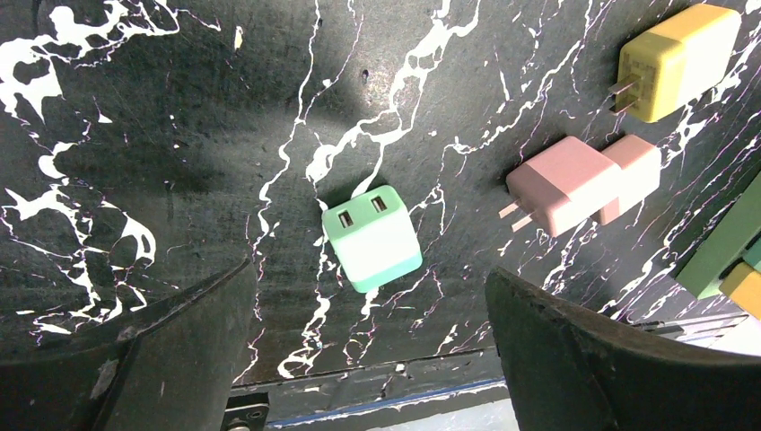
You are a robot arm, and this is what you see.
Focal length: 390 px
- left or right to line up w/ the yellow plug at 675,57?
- Right
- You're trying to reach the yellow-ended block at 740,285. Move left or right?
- Right
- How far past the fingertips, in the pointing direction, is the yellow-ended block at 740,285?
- Approx. 11.5 centimeters
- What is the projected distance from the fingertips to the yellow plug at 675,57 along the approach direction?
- Approx. 9.1 centimeters
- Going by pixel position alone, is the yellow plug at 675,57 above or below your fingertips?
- Above
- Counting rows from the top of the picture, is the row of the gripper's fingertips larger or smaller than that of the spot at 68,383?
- Smaller
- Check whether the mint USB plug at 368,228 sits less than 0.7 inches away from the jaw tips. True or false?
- False
